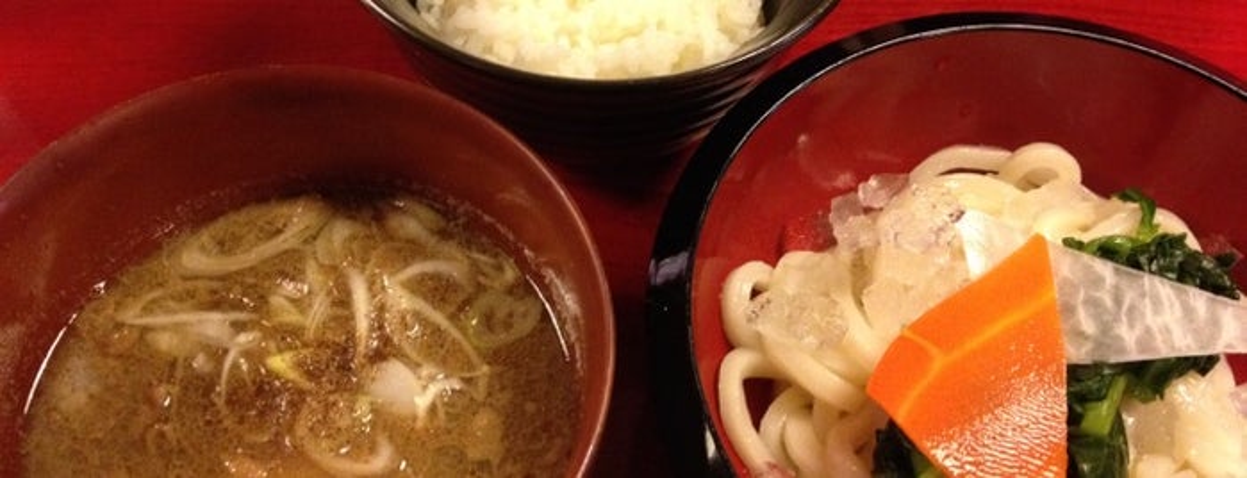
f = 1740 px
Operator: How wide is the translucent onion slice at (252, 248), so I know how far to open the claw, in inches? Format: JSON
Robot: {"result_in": 0.4}
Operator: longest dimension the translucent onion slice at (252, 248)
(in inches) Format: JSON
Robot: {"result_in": 1.3}
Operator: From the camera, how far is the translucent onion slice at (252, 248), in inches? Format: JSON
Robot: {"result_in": 13.5}
